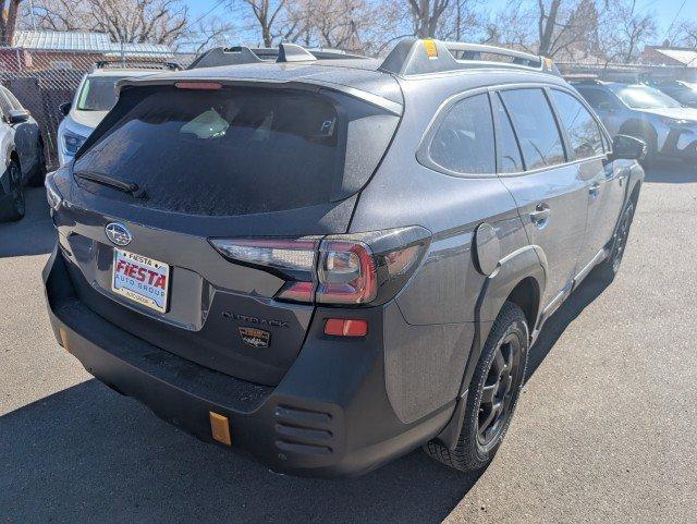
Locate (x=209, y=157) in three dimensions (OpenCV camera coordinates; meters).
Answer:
(-0.53, -0.40, 2.21)

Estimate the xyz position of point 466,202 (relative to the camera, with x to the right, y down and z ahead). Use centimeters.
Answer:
(46, -23, 224)

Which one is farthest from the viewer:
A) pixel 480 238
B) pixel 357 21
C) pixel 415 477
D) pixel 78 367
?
pixel 357 21

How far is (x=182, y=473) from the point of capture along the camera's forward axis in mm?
2730

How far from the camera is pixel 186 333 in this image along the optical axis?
6.99 ft

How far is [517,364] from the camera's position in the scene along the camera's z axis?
2922 millimetres

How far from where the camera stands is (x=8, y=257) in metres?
5.70

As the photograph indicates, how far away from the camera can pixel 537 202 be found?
2.79m

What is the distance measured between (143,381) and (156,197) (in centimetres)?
70

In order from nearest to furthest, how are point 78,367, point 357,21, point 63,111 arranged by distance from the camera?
point 78,367, point 63,111, point 357,21

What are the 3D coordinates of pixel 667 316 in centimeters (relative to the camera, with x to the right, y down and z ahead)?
(258, 44, 467)

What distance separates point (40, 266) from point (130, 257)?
3.83m

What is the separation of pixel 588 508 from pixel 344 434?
4.65 feet

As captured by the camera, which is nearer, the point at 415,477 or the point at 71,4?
the point at 415,477

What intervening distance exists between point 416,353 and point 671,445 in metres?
1.90

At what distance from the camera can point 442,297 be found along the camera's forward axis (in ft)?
6.77

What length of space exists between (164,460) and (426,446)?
4.19 feet

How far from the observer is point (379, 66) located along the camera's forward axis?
246 cm

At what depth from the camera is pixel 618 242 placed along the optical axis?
205 inches

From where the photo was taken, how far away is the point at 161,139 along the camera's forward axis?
241 centimetres

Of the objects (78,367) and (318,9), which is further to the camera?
(318,9)

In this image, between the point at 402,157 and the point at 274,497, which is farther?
the point at 274,497

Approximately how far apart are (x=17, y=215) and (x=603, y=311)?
6.52 metres
